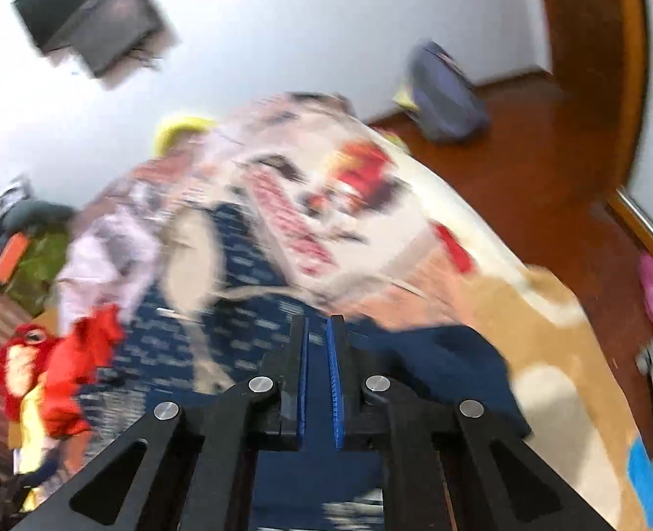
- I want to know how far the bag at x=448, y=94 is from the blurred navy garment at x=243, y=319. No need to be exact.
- As the crow flies, the bag at x=448, y=94 to the blurred navy garment at x=243, y=319 is 1230 mm.
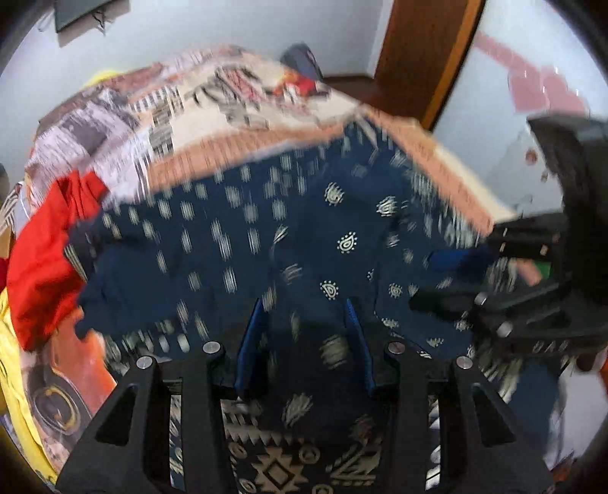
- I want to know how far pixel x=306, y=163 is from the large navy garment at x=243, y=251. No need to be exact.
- As the crow flies, pixel x=306, y=163 to the large navy garment at x=243, y=251 is 117 mm.
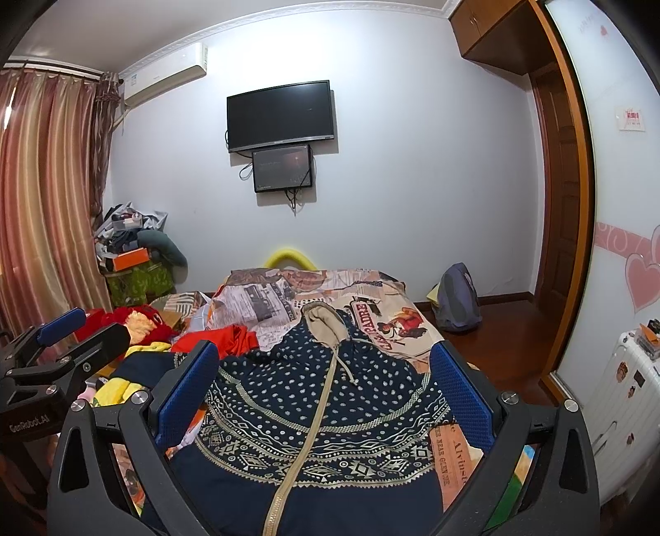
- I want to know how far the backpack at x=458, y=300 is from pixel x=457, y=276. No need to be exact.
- As the crow flies, the backpack at x=458, y=300 to pixel x=457, y=276 is 172 mm.
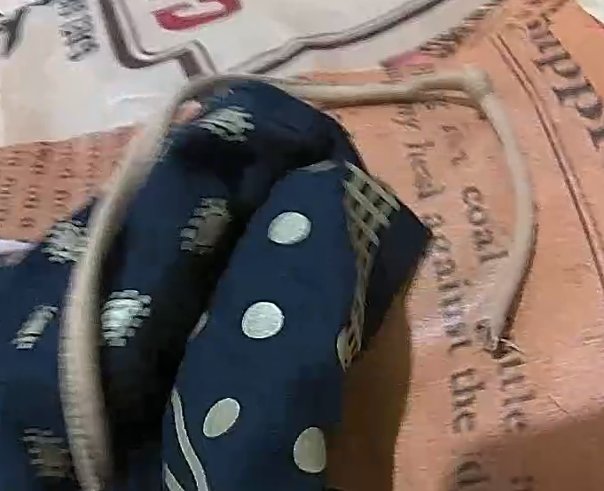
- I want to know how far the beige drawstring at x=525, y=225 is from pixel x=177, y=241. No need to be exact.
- As the crow flies, the beige drawstring at x=525, y=225 to pixel x=177, y=241 is 79 mm.
